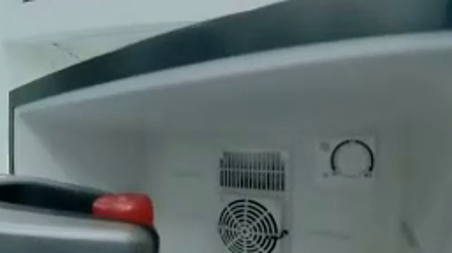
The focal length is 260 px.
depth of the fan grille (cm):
32
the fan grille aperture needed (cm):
8
